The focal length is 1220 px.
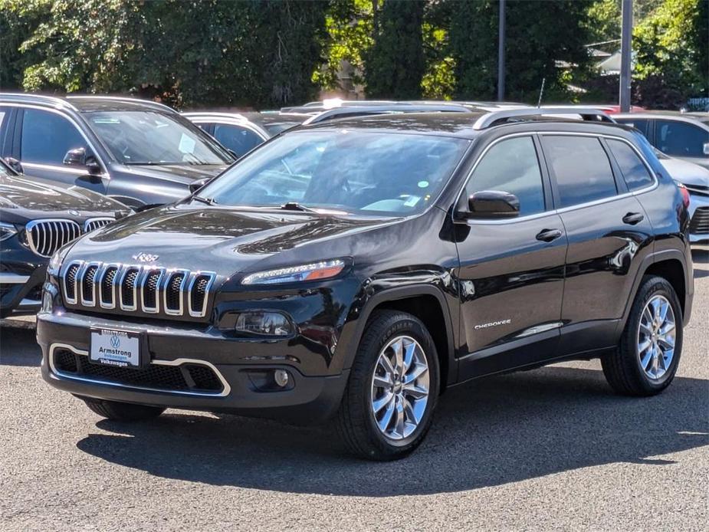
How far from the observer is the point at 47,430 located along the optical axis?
647cm

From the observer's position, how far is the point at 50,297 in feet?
20.0

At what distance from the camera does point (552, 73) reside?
4616 cm

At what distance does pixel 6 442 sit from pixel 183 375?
1226mm

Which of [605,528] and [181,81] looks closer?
[605,528]

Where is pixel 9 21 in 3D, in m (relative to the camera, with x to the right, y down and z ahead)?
(-12.99, -9.20, 46.09)

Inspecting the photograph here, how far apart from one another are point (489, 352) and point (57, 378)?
2.24m

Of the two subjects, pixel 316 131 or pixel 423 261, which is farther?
pixel 316 131

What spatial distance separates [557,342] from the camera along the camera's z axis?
276 inches

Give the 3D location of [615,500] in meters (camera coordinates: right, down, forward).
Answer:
(1.15, 1.03, 5.37)

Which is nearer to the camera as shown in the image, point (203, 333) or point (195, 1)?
point (203, 333)

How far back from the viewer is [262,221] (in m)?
6.25

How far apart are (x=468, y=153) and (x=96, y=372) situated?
230cm

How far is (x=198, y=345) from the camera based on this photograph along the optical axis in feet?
18.0

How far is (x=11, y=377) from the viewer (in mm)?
7898

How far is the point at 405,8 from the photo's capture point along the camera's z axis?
45.5 meters

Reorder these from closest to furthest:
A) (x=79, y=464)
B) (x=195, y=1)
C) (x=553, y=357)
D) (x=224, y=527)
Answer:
(x=224, y=527) < (x=79, y=464) < (x=553, y=357) < (x=195, y=1)

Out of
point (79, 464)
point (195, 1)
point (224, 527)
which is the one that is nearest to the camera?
point (224, 527)

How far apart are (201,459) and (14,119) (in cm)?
675

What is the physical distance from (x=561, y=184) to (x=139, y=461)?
2977 millimetres

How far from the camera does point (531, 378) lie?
8359 mm

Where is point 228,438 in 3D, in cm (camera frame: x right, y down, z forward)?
(-65, 90, 636)

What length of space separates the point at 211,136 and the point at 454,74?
114 feet
